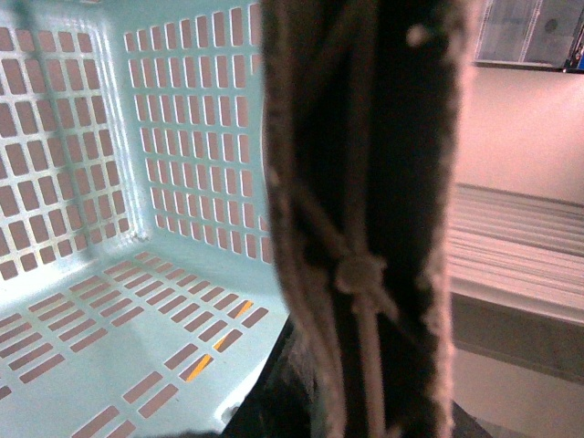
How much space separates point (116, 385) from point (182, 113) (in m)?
0.198

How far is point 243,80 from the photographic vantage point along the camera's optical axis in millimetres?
250

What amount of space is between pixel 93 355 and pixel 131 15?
0.244 metres

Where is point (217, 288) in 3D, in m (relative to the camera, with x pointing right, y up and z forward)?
(-0.060, -0.053, 0.297)

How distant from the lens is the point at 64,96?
27.5cm

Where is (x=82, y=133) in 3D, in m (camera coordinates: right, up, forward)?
(-0.169, 0.073, 0.292)

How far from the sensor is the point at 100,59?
0.288 metres

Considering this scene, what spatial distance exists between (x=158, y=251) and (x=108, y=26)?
191 mm

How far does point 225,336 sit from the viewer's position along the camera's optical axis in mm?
253

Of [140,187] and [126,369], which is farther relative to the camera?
[140,187]

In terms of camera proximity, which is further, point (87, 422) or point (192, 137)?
point (192, 137)

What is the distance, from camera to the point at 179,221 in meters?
0.333

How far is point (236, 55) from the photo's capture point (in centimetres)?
24.5

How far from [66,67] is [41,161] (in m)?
0.073

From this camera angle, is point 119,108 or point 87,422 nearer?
point 87,422

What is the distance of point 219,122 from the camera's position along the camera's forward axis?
27.2 centimetres

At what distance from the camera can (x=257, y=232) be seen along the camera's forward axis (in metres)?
0.291

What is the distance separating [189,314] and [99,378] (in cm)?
7.0

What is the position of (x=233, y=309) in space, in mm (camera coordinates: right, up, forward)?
(-44, -65, 275)

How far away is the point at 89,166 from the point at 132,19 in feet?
0.395

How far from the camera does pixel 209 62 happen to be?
257mm
